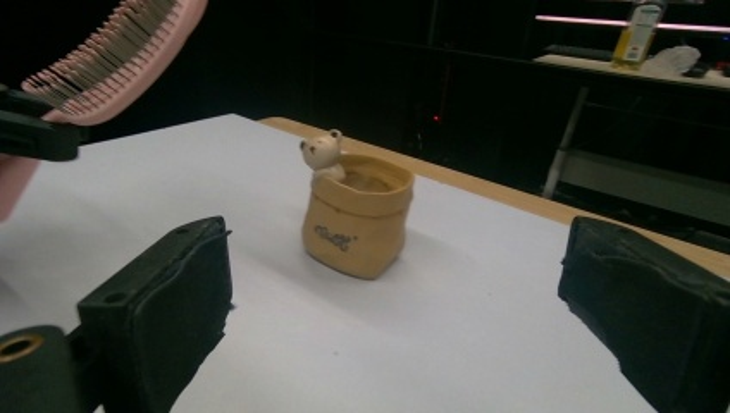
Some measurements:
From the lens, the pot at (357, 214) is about 0.26 m away.
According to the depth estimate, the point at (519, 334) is 0.26 m from the camera.
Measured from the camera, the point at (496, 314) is 0.27 m away.
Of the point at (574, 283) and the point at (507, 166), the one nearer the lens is the point at (574, 283).
